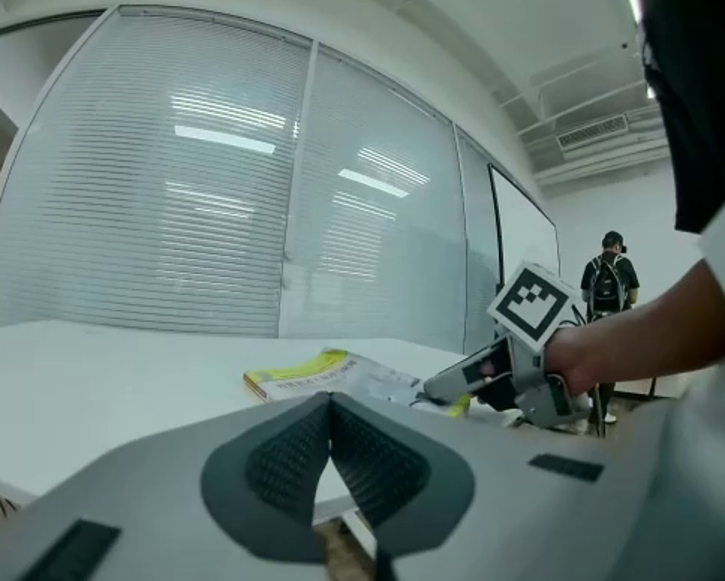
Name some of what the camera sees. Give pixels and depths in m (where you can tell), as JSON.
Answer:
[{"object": "backpack", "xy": [608, 288]}, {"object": "book", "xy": [309, 373], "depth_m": 0.337}]

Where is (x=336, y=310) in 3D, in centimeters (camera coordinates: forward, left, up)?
(82.8, 9.5, -7.5)

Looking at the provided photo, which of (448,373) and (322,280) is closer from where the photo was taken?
(448,373)

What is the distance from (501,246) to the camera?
91.3cm

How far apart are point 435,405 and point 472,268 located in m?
1.298

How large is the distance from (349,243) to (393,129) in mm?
716

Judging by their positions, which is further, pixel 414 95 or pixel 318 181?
pixel 414 95

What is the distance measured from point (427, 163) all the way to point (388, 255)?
2.121 feet

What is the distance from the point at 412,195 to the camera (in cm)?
108.4

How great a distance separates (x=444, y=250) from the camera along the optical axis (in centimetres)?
120.8

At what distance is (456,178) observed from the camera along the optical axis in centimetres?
133.1

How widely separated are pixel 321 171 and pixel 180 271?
62.3 cm

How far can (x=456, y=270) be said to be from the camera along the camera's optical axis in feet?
4.163

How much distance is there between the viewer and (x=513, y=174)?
6.288ft

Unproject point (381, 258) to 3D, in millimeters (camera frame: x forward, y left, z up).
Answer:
(954, -81, 136)

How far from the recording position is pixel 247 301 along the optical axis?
0.648 metres

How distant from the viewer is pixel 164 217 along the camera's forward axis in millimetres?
496

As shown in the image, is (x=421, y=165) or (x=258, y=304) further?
(x=421, y=165)
